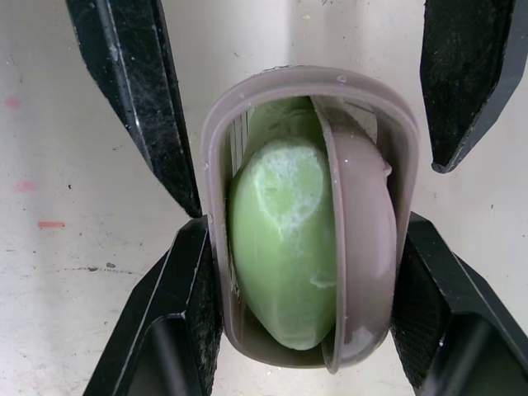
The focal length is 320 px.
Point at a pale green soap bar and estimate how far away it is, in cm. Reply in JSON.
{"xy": [281, 210], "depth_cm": 5.9}
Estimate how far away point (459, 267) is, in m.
0.064
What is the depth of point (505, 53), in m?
0.065
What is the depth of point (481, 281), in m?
0.062
